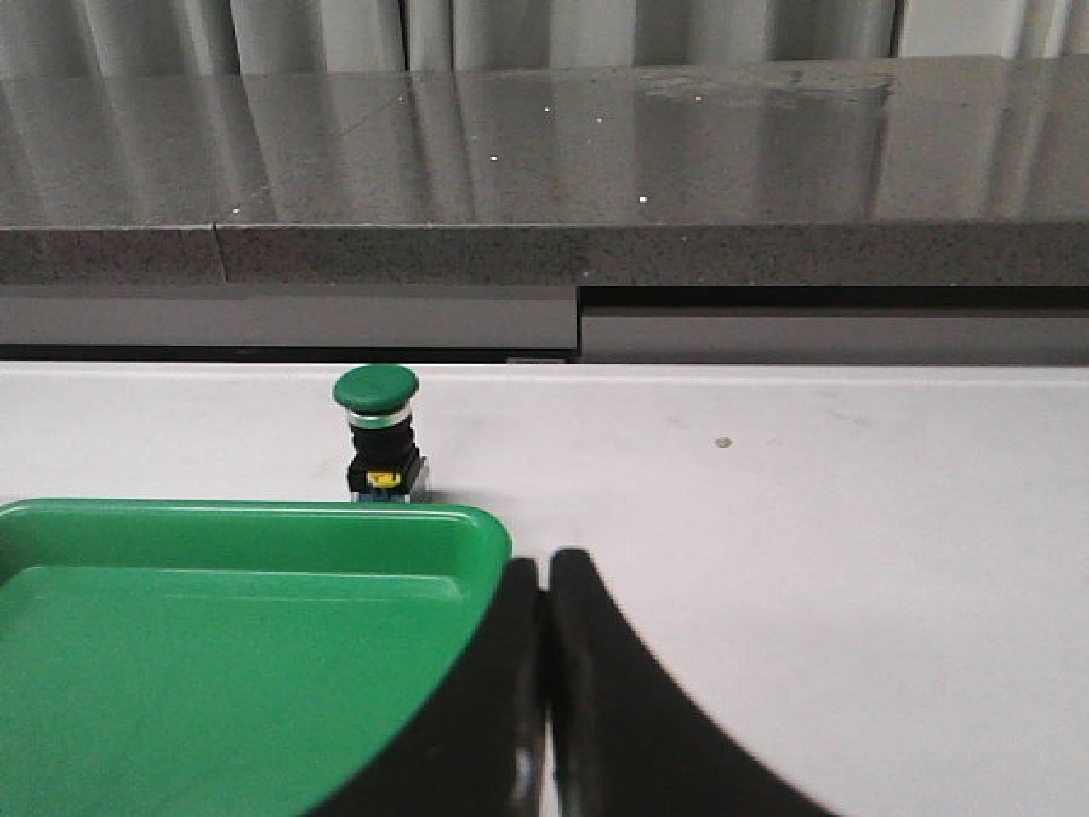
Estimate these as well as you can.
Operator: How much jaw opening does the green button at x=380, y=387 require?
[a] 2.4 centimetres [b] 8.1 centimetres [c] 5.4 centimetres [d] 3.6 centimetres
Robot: [d] 3.6 centimetres
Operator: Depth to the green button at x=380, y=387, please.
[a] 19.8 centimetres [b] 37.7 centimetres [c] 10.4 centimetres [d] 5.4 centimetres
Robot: [b] 37.7 centimetres
